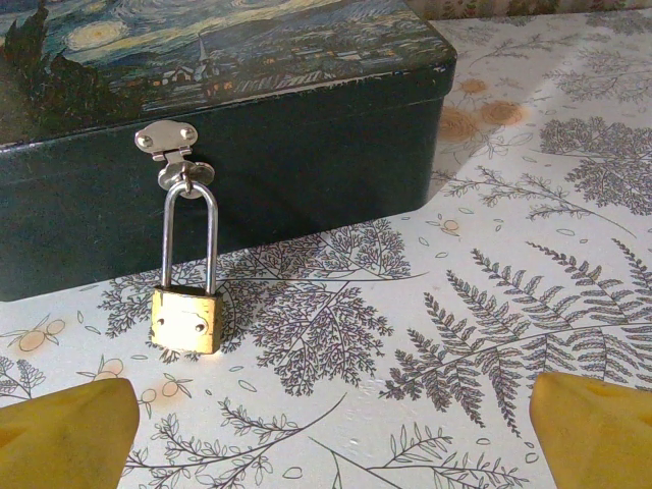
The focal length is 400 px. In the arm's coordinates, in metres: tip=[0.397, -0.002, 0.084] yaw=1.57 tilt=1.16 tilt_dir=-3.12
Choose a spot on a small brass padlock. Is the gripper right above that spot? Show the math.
Small brass padlock: pixel (186, 321)
Spot straight below the gripper: (345, 466)
Offset right in the image ~ -0.064 m
Offset up in the image ~ 0.053 m
Image right, in the arm's axes = (cos(yaw), sin(yaw)) = (cos(1.57), sin(1.57)) = (0.001, 1.000)
Image up, in the arm's axes = (-sin(yaw), cos(yaw)) = (-1.000, 0.001)
Move = offset right * image right + offset up * image up = -0.064 * (0.001, 1.000) + 0.053 * (-1.000, 0.001) = (-0.053, -0.064) m
New position = tip + move = (0.397, -0.002) + (-0.053, -0.064) = (0.344, -0.066) m
Length of the move = sqrt((-0.053)**2 + (-0.064)**2) = 0.083 m
Lined up (within 0.02 m)? 0.083 >= 0.02, so no
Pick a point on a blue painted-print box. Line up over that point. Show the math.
Blue painted-print box: pixel (255, 153)
Spot straight below the gripper: (345, 466)
Offset right in the image ~ -0.031 m
Offset up in the image ~ 0.108 m
Image right, in the arm's axes = (cos(yaw), sin(yaw)) = (cos(1.57), sin(1.57)) = (0.001, 1.000)
Image up, in the arm's axes = (-sin(yaw), cos(yaw)) = (-1.000, 0.001)
Move = offset right * image right + offset up * image up = -0.031 * (0.001, 1.000) + 0.108 * (-1.000, 0.001) = (-0.108, -0.031) m
New position = tip + move = (0.397, -0.002) + (-0.108, -0.031) = (0.289, -0.033) m
Length of the move = sqrt((-0.108)**2 + (-0.031)**2) = 0.112 m
Lined up to begin with (within 0.02 m)? 0.112 >= 0.02, so no
